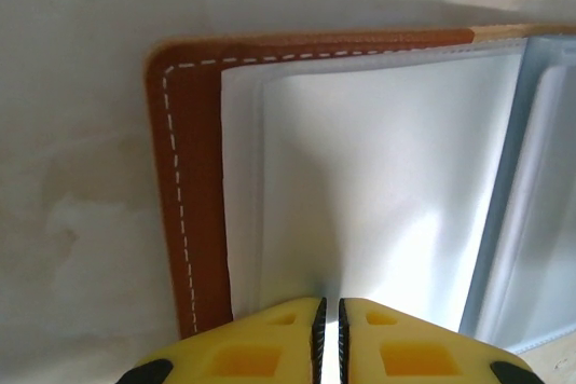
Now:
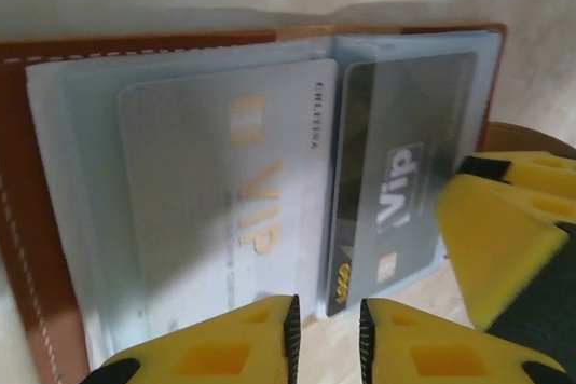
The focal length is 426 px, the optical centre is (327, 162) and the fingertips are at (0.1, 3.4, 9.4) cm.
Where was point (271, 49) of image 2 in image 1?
[459, 50]
